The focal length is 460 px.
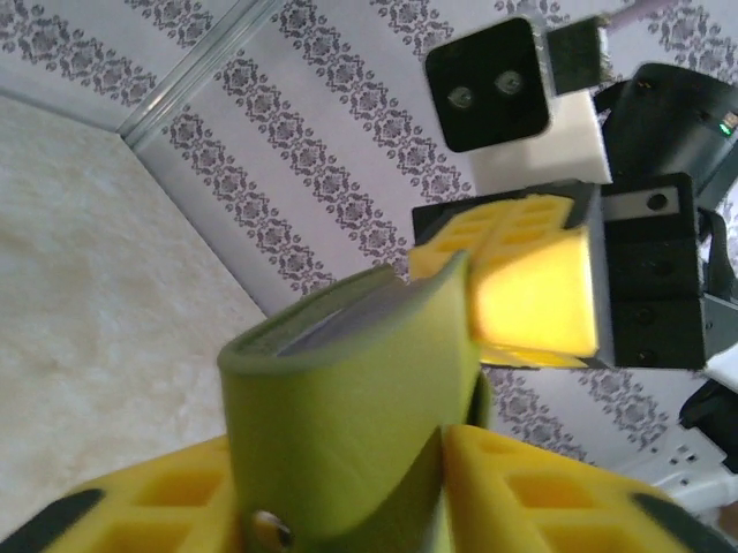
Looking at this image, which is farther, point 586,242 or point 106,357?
point 106,357

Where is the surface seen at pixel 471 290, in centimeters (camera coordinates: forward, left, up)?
(11.1, -2.7, -0.3)

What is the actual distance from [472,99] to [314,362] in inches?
5.82

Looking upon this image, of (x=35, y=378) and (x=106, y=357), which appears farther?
(x=106, y=357)

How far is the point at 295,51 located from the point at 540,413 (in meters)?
0.69

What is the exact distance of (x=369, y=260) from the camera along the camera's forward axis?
0.75 meters

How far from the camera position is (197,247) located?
0.68m

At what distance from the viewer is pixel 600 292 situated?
0.13 meters

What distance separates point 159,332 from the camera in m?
0.46

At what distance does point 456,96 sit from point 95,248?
1.422ft

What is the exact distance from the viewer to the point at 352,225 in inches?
29.55

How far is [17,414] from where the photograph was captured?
28.6cm

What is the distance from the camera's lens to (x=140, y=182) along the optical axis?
67.0 cm

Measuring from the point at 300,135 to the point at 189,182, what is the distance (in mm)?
214

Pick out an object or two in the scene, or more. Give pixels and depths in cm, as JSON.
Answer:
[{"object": "folded card holder", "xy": [345, 403], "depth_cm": 5.8}]

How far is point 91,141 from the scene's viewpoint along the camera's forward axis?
63.1 cm

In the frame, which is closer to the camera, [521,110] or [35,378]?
[521,110]

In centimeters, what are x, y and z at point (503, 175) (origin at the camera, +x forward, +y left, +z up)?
(18.3, -5.7, 4.2)
